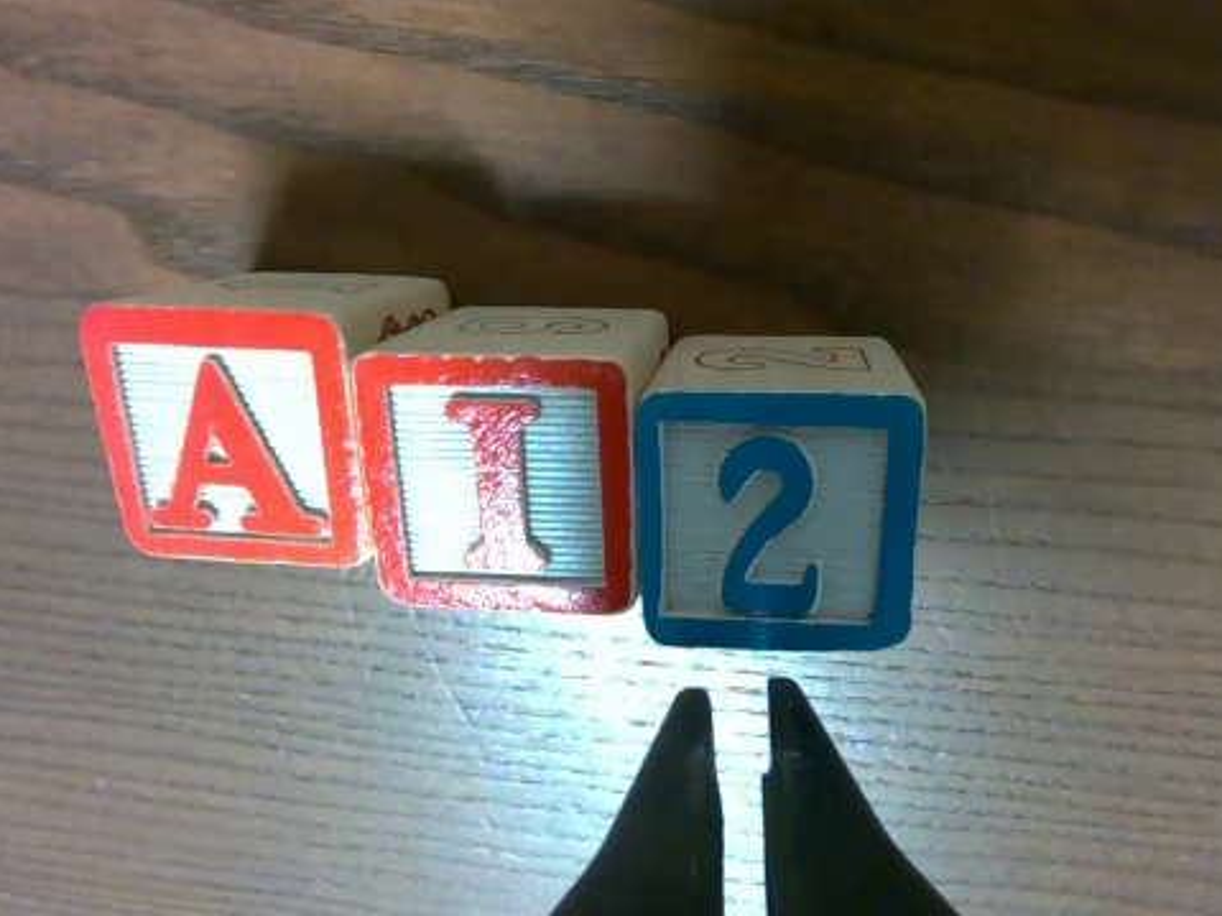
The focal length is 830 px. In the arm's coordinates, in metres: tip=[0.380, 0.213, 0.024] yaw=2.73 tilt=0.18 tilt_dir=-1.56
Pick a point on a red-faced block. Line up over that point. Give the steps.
Red-faced block: at (496, 391)
Where the gripper would land: (733, 624)
Error right in the picture ≈ -0.023 m
Error up in the picture ≈ 0.042 m
Picture right, in the arm's axes = (cos(yaw), sin(yaw)) = (cos(2.73), sin(2.73)) = (-0.916, 0.400)
Picture up, in the arm's axes = (-sin(yaw), cos(yaw)) = (-0.400, -0.916)
Move = error right × picture right + error up × picture up = -0.023 × (-0.916, 0.400) + 0.042 × (-0.400, -0.916) = (0.004, -0.048) m
Goal = tip + move = (0.380, 0.213) + (0.004, -0.048) = (0.384, 0.165) m
Length of the move = √(0.004² + (-0.048)²) = 0.048 m
Lined up to begin with (within 0.02 m)? 0.048 ≥ 0.02, so no
